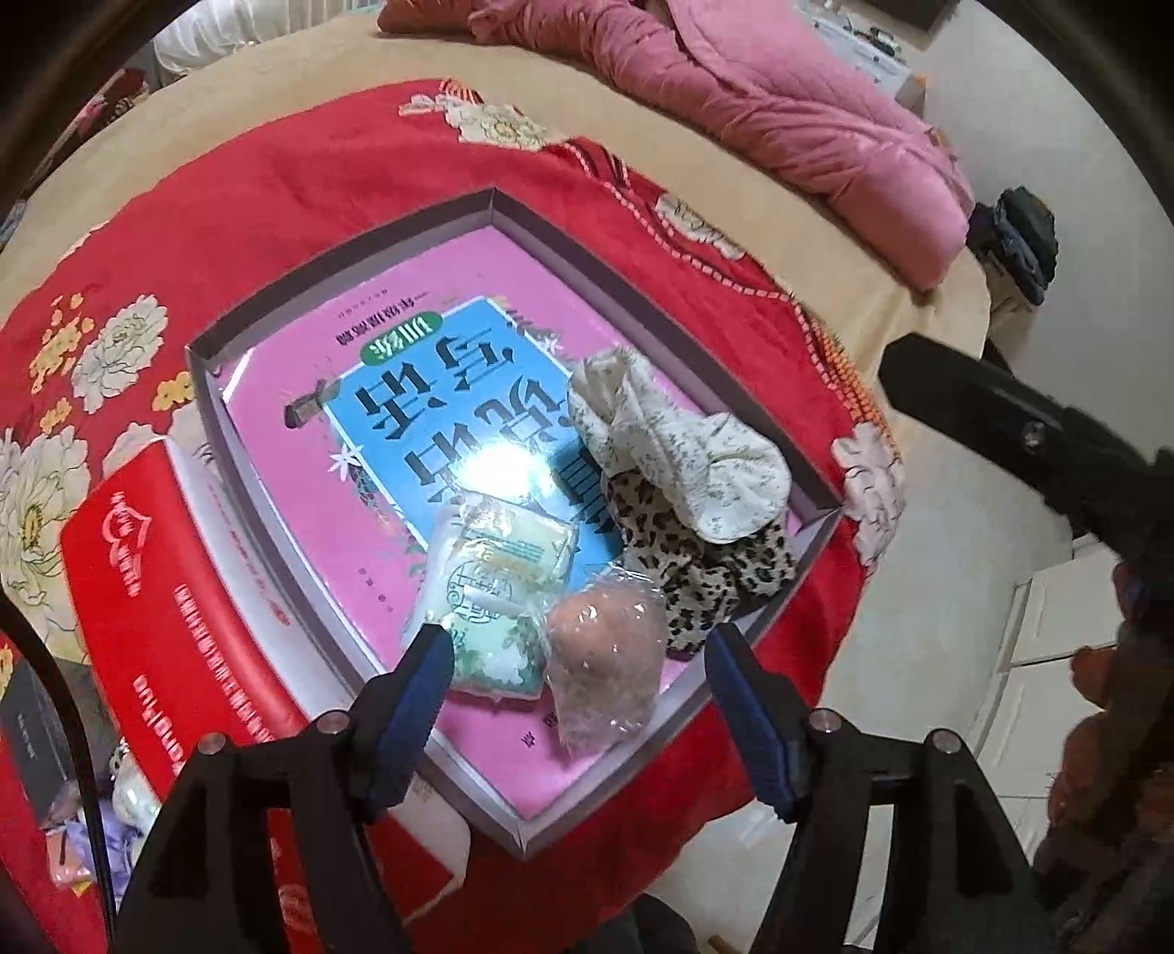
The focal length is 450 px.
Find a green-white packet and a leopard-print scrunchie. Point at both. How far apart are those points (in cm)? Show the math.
Green-white packet: pixel (500, 588), depth ≈ 16.8 cm
Leopard-print scrunchie: pixel (705, 580), depth ≈ 18.3 cm
Offset in the image plane ≈ 8.3 cm
Depth offset = 18.3 - 16.8 = 1.5 cm
Distance = √(offset in the image plane² + depth offset²) = √(8.3² + 1.5²) = 8.4 cm
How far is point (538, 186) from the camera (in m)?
0.28
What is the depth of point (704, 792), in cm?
18.4
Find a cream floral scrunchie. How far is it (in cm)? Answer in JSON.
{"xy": [683, 448], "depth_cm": 15.6}
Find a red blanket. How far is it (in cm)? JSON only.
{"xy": [257, 206], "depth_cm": 23.8}
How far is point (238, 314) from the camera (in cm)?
18.2
